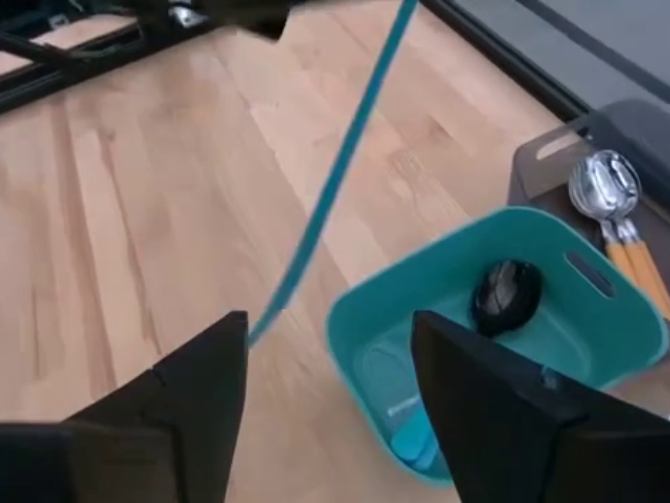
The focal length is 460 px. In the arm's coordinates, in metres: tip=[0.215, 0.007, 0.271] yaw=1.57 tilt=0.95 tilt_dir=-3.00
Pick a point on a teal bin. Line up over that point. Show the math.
Teal bin: pixel (593, 334)
Going straight down, the gripper lands at: (371, 478)
Offset right in the image ~ 0.181 m
Offset up in the image ~ 0.094 m
Image right, in the arm's axes = (cos(yaw), sin(yaw)) = (cos(1.57), sin(1.57)) = (0.001, 1.000)
Image up, in the arm's axes = (-sin(yaw), cos(yaw)) = (-1.000, 0.001)
Move = offset right * image right + offset up * image up = 0.181 * (0.001, 1.000) + 0.094 * (-1.000, 0.001) = (-0.094, 0.181) m
Goal = tip + move = (0.215, 0.007) + (-0.094, 0.181) = (0.121, 0.188) m
Distance to move = sqrt((-0.094)**2 + 0.181**2) = 0.204 m
Lined up before moving (within 0.02 m)? 0.204 >= 0.02, so no
